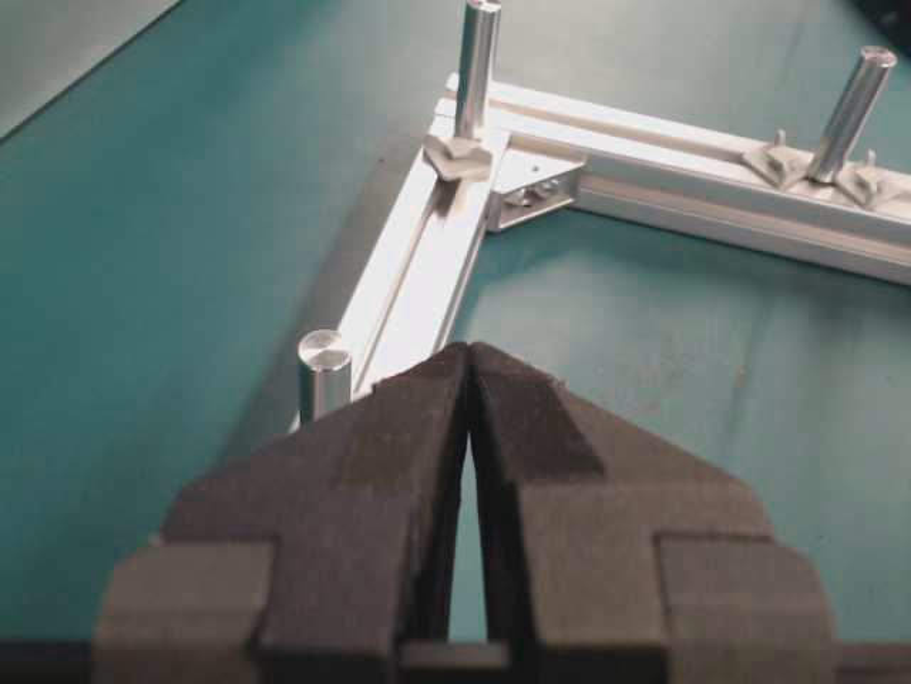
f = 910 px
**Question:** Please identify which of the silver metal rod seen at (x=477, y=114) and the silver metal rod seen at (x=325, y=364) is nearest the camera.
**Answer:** The silver metal rod seen at (x=325, y=364)

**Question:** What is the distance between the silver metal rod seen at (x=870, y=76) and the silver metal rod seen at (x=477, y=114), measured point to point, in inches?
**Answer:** 5.4 inches

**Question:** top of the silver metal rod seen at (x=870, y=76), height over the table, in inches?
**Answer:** 3.5 inches

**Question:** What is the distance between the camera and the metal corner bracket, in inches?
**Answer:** 13.7 inches

